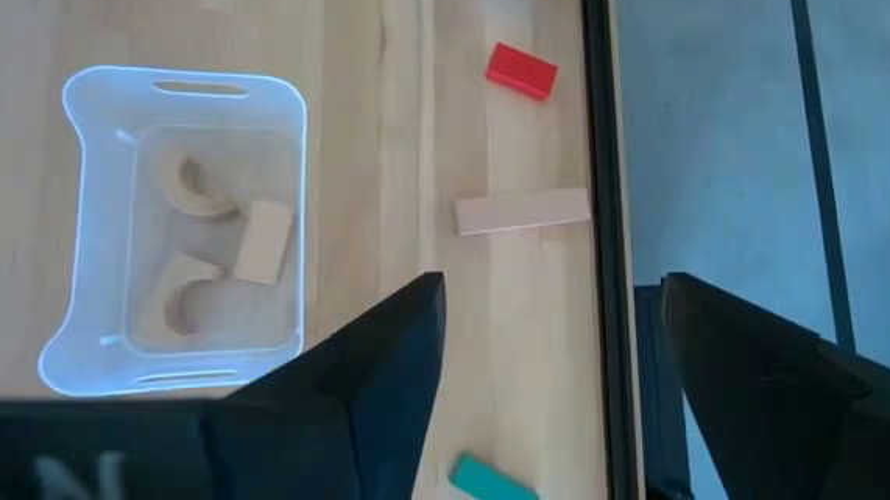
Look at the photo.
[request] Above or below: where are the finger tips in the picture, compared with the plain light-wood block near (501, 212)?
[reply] below
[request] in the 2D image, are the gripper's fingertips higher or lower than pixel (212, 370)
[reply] higher
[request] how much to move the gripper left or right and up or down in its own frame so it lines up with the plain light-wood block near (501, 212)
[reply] left by 1 cm, then down by 10 cm
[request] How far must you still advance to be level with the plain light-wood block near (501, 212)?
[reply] 32 cm
